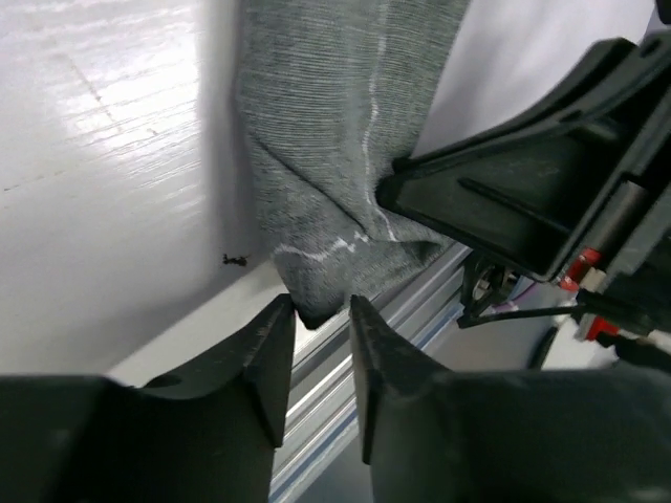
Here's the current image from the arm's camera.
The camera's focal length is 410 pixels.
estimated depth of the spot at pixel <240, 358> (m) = 0.087
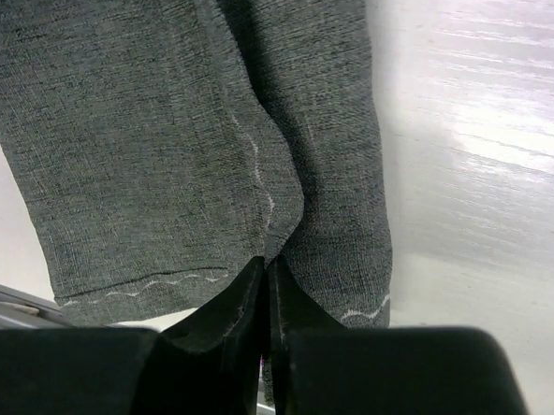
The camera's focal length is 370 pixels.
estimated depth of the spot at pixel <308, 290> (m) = 0.151
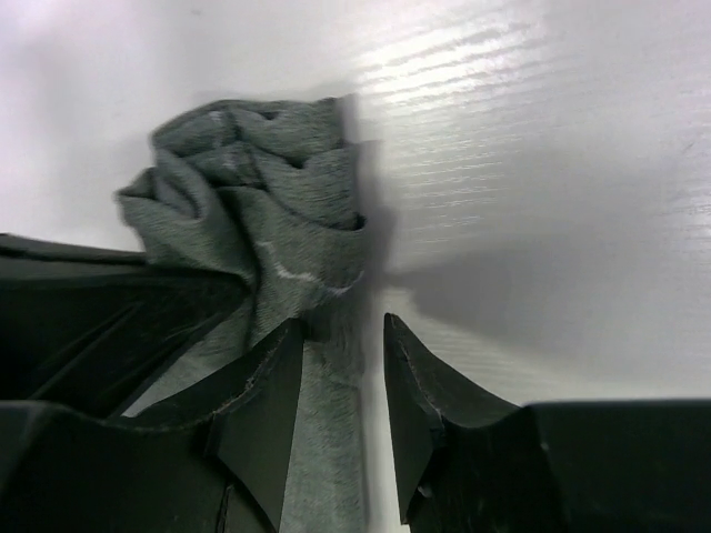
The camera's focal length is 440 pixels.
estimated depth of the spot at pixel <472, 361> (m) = 0.153
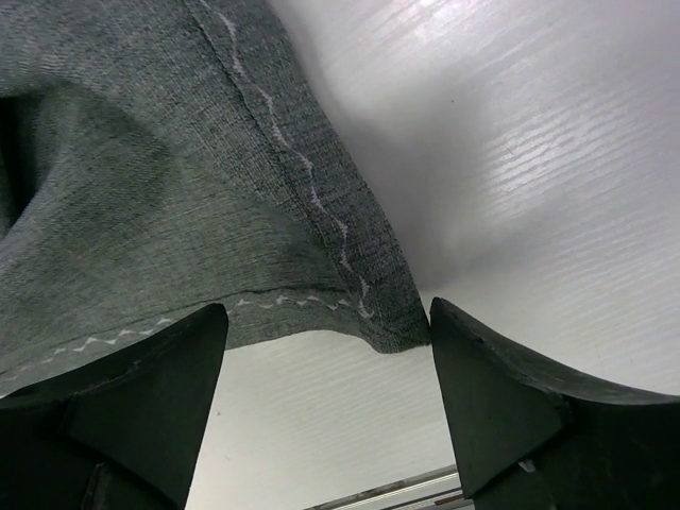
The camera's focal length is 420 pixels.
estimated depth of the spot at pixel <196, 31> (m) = 0.136
